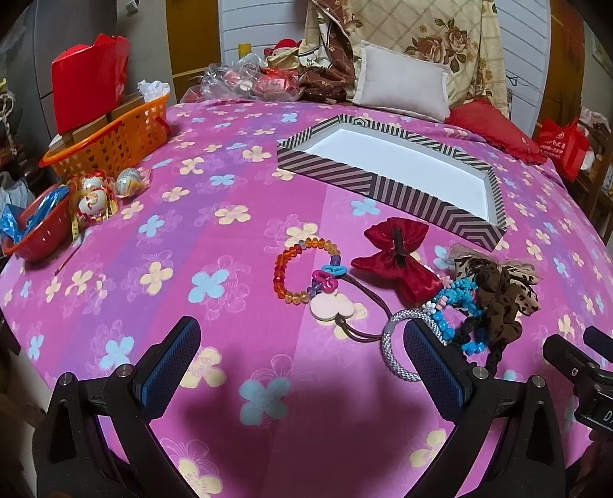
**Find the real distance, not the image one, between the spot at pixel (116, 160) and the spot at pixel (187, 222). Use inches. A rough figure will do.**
10 inches

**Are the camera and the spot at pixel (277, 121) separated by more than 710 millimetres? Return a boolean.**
False

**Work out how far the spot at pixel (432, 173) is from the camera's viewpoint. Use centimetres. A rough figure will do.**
36 centimetres

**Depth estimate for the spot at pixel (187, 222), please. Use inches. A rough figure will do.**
11 inches

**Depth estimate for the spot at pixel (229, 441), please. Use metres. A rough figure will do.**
0.12 metres

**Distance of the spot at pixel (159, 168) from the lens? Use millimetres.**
359 millimetres

